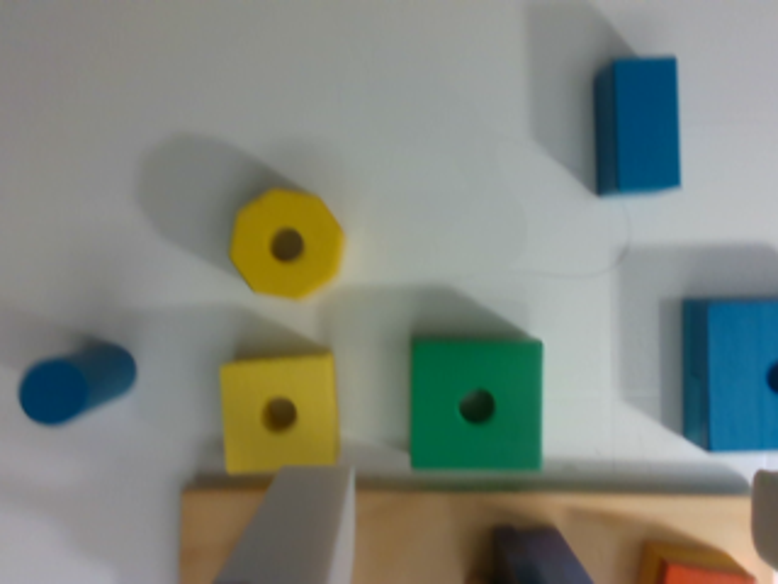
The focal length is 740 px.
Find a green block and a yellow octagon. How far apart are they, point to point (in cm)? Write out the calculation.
Green block: at (487, 383), depth: about 33.8 cm
Yellow octagon: at (288, 237), depth: about 36.1 cm
Gap across the image: about 11.6 cm
Depth gap = 36.1 - 33.8 = 2.3 cm
Straight-line distance = sqrt(gap across the image^2 + depth gap^2) = sqrt(11.6^2 + 2.3^2) = 11.8 cm
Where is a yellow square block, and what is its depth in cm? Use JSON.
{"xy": [280, 402], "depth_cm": 36.1}
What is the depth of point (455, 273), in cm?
36.6
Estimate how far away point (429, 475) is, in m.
0.366
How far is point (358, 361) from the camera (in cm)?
36.6
